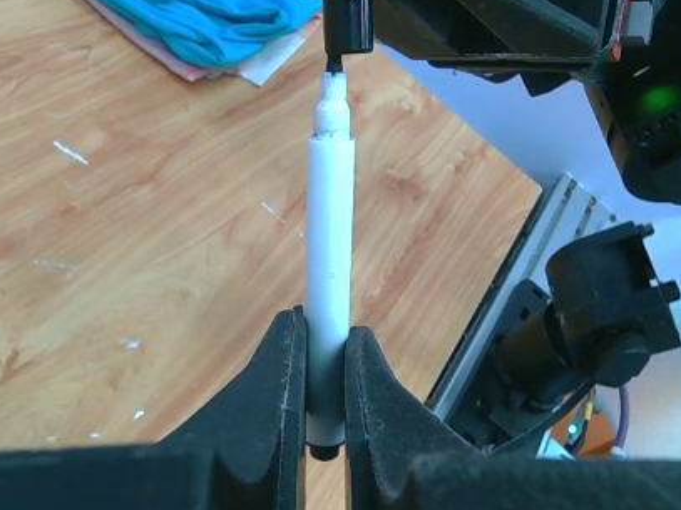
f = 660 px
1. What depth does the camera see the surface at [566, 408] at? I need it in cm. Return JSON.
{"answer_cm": 48.5}
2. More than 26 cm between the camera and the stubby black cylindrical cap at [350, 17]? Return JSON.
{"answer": false}
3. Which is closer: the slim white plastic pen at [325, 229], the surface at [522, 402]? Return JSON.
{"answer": "slim white plastic pen at [325, 229]"}
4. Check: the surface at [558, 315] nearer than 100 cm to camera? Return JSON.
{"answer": true}
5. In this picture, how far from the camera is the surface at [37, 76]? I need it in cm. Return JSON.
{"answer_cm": 45.5}
